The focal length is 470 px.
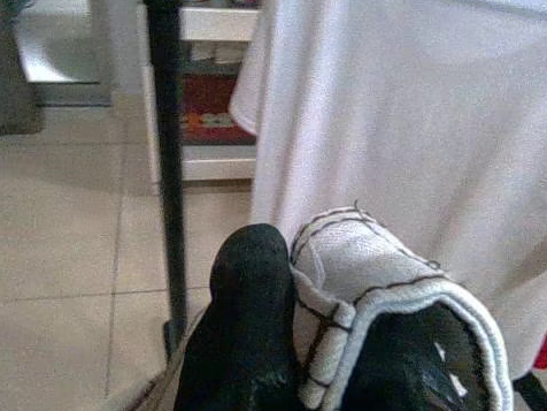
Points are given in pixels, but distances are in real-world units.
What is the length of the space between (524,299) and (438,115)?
21.8cm

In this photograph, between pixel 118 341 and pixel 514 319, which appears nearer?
pixel 514 319

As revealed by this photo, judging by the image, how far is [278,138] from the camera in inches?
21.68

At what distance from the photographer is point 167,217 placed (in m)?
0.465

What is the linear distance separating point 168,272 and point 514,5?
1.369 feet

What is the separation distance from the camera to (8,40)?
1.118 meters

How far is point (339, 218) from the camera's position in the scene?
9.9cm

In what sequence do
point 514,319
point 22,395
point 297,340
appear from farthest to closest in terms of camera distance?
point 22,395, point 514,319, point 297,340

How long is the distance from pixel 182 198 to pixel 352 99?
7.94 inches

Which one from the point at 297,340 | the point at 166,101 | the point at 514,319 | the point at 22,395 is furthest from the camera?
the point at 22,395

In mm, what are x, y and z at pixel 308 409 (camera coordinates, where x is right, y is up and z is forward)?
(4, -25, 58)

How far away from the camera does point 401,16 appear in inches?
16.38

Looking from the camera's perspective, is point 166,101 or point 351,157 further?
point 351,157

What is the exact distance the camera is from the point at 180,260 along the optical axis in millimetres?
516

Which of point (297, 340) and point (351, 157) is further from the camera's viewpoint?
point (351, 157)

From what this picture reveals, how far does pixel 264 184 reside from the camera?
60.1 centimetres

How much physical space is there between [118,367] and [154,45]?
0.714m

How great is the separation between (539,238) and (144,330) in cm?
74.3

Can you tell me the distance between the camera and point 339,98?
0.496 metres

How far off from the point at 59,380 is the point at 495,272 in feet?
2.489

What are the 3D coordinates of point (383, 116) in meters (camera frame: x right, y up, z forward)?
(0.112, 0.090, 0.483)

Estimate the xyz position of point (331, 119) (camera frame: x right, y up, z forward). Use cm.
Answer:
(6.3, 9.4, 51.4)

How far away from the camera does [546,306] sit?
487 millimetres
